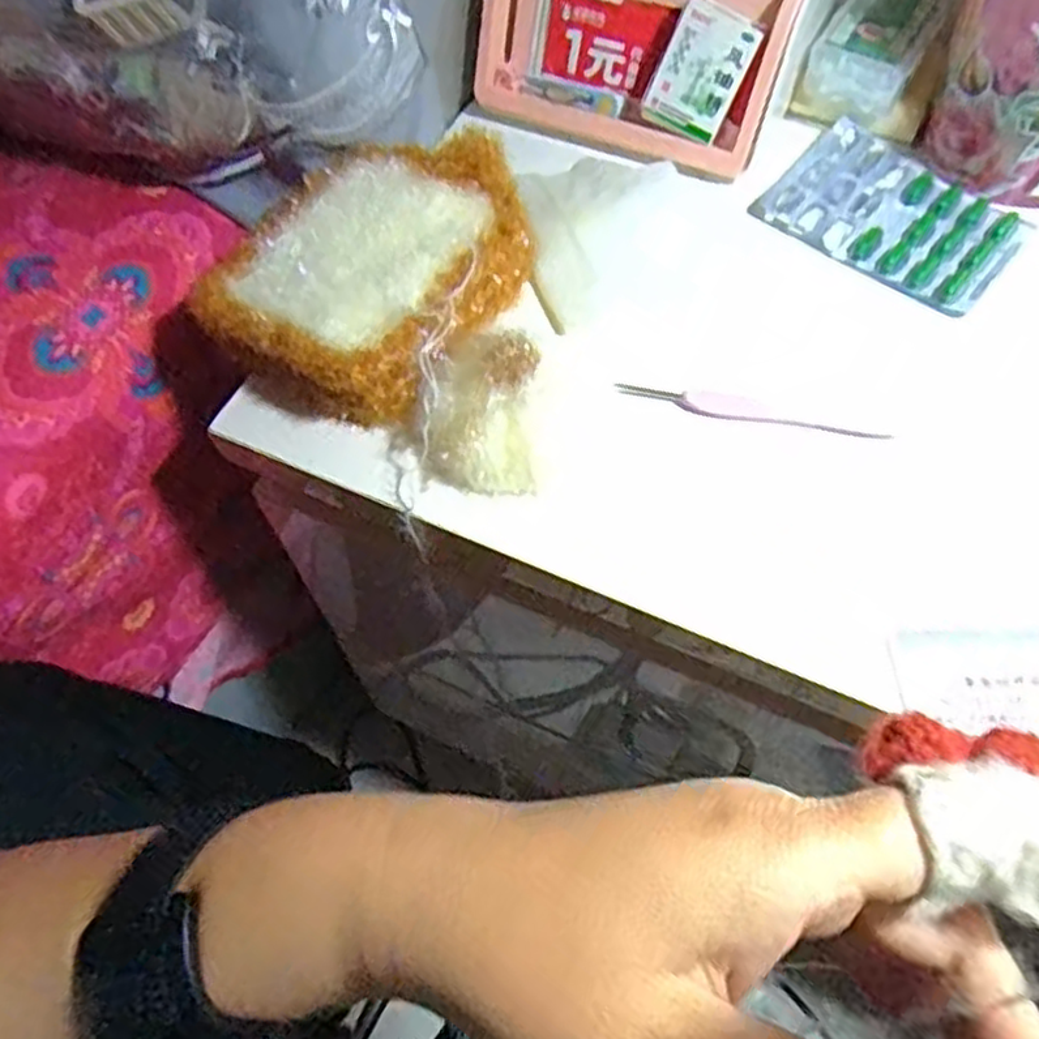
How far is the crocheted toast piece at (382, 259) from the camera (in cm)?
39.8
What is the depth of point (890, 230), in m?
0.429
